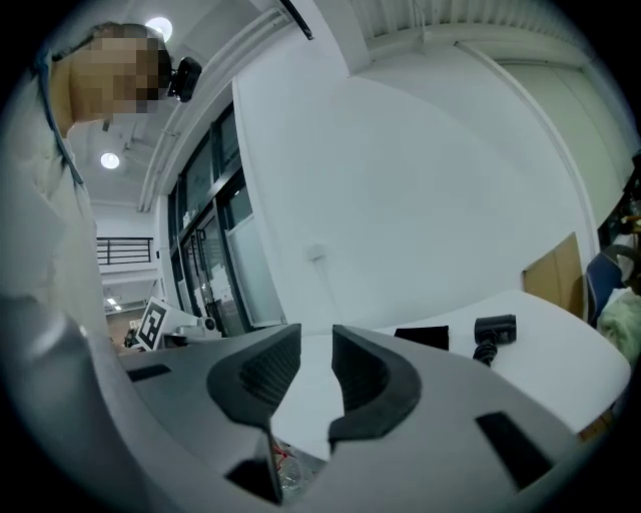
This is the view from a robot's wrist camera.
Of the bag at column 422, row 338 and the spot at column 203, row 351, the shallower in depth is the spot at column 203, row 351.
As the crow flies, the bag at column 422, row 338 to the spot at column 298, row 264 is 763 mm.
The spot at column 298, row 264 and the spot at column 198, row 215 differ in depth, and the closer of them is the spot at column 298, row 264.
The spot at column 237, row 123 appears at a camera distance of 1314 mm.
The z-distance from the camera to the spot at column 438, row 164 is 602 mm.
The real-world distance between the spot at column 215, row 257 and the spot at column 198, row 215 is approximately 825 mm.
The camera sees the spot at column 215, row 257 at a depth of 2036 mm.
